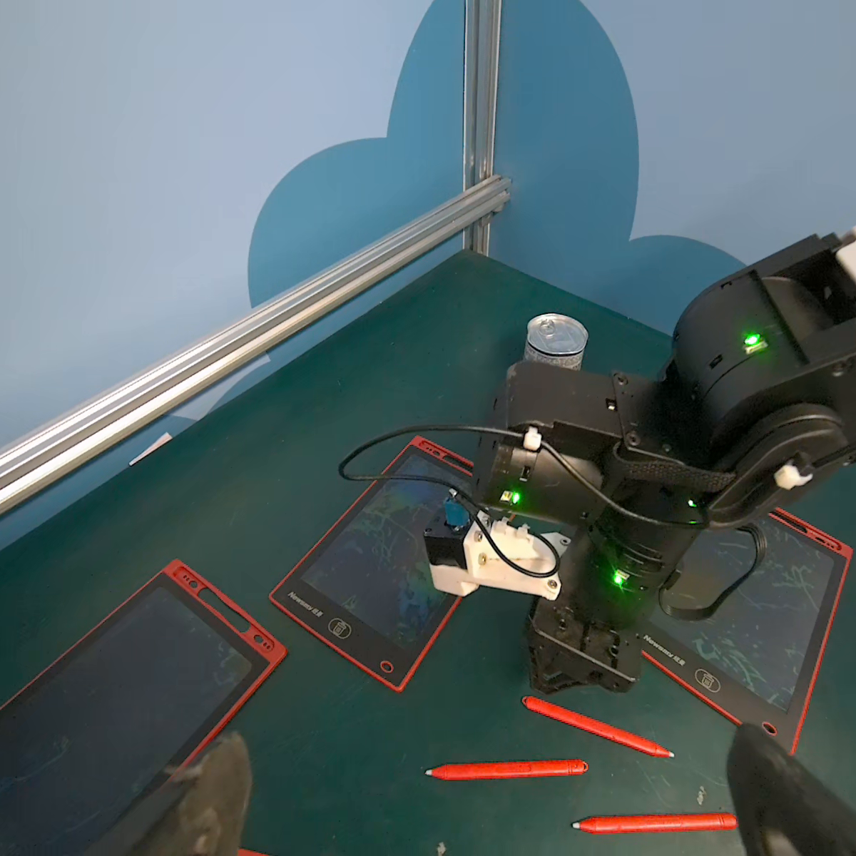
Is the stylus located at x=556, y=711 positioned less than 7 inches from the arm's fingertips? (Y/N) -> N
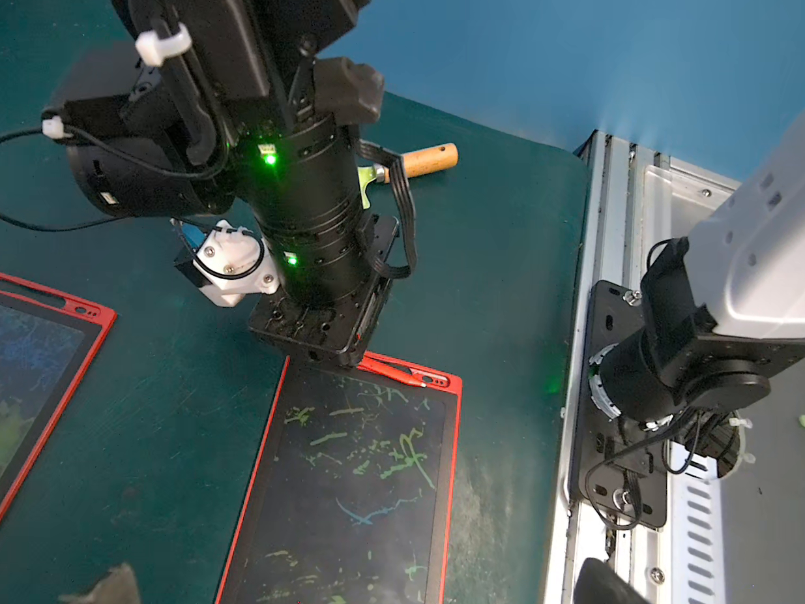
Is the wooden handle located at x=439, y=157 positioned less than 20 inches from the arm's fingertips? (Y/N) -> Y
